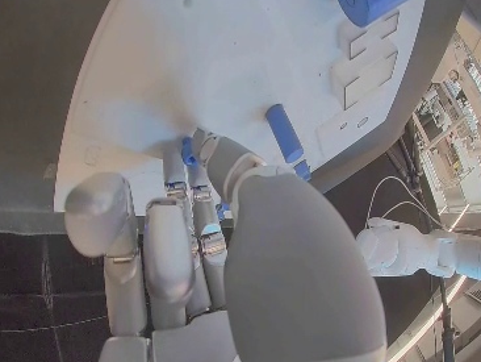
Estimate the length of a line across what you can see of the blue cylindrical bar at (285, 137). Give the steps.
Actual size ≈ 4.4 cm
Edges: (272, 107), (296, 159)
Size in pixels = sqrt((296 - 272)^2 + (159 - 107)^2) = 57 px
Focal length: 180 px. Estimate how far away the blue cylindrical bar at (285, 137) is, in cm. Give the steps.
Distance = focal length * actual size / size in pixels = 180 * 4.4 / 57 = 13.9 cm
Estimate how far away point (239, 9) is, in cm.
7.7
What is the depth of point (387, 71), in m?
0.130
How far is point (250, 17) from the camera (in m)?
0.083
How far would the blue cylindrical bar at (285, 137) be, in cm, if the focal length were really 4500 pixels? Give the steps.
Distance = focal length * actual size / size in pixels = 4500 * 4.4 / 57 = 347.4 cm
